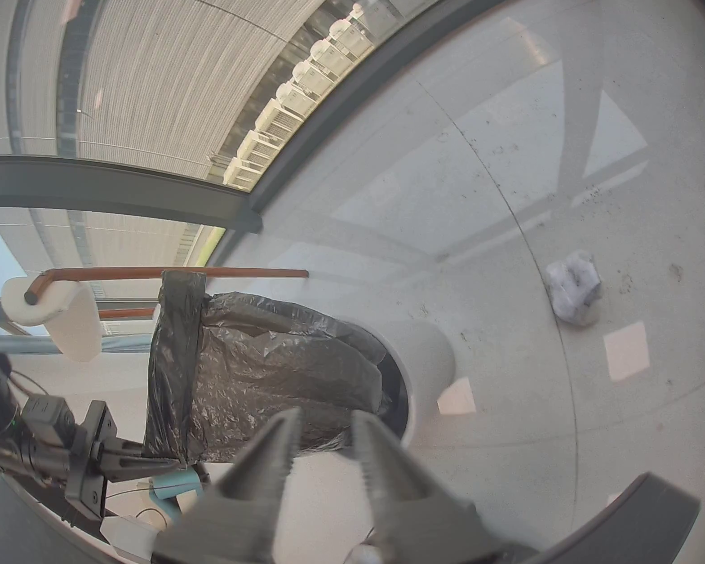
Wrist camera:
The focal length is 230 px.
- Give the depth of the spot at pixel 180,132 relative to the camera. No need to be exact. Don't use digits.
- fifty-eight centimetres
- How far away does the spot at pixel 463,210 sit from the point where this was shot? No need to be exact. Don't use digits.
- forty-four centimetres
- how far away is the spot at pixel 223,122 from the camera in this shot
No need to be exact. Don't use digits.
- sixty-two centimetres
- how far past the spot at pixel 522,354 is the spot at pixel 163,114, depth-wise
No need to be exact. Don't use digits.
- fourteen centimetres
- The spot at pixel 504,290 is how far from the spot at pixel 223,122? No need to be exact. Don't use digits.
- ninety-two centimetres
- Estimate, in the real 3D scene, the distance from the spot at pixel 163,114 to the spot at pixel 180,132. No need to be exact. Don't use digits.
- nine centimetres
